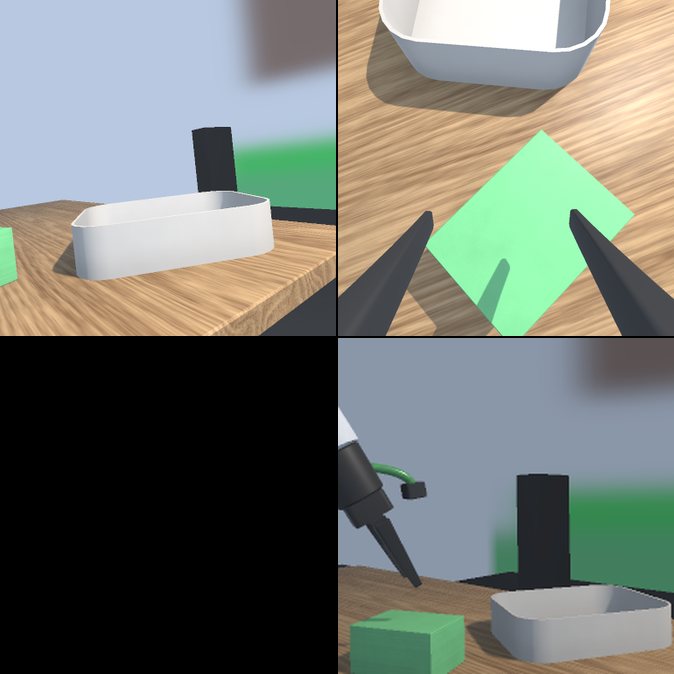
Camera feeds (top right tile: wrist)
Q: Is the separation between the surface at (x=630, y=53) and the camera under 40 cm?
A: yes
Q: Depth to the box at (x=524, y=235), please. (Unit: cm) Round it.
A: 17 cm
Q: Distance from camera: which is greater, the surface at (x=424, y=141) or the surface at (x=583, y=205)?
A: the surface at (x=424, y=141)
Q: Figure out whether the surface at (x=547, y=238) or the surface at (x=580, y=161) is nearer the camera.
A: the surface at (x=547, y=238)
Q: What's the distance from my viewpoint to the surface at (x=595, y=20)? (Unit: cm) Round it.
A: 24 cm
